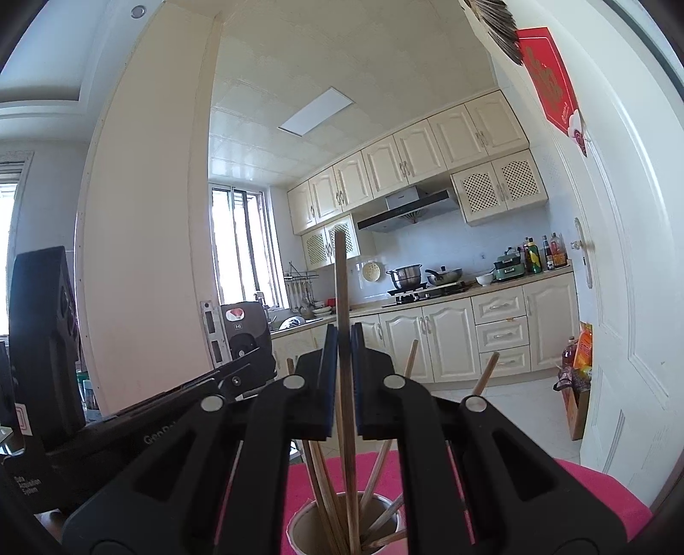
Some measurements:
Q: What depth would a depth sensor at the camera report for the surface at (268, 277) (meters)? Roughly is fine.
A: 2.8m.
Q: If I'm looking through this camera, how far away is the surface at (318, 43) (meters)? Roughly is fine.
A: 1.1m.
Q: How far does the camera sit from the surface at (254, 197) (meters)? Roughly is fine.
A: 2.9m.
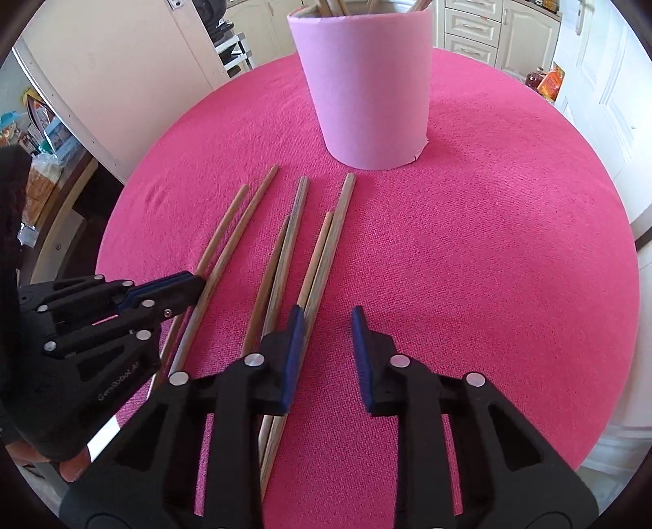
Q: What depth would a depth sensor at the camera report for the surface at (199, 197) (meters)? Roughly is fine.
A: 0.2m.
Q: How far does the camera sit from the surface at (241, 160) (meters)? Roughly is fine.
A: 0.2m.
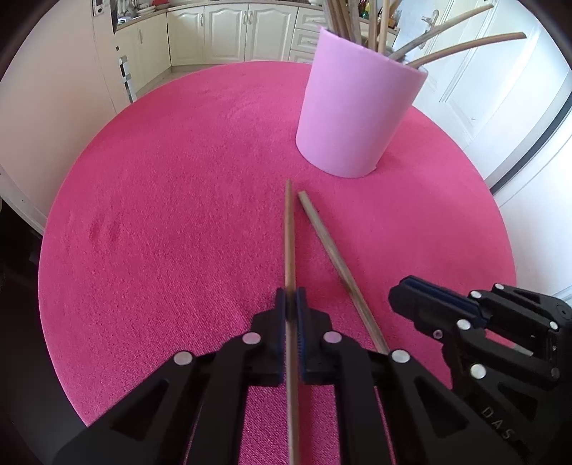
Q: What depth would a depth sensor at the camera report for the surface at (142, 121) (meters)? Roughly is fine.
A: 0.2m.
